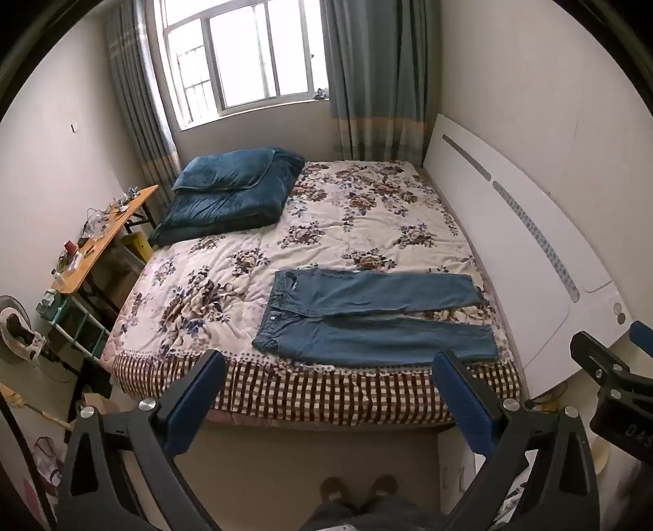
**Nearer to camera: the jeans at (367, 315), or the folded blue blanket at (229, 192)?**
Going with the jeans.

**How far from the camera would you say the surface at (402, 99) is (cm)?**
It's roughly 145.0cm from the lens.

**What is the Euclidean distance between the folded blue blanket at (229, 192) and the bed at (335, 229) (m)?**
Looks like 0.673m.

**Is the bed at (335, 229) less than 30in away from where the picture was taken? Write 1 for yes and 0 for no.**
0

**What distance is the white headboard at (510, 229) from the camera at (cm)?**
Roughly 77.5cm.

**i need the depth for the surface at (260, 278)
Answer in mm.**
I'd say 1029mm.

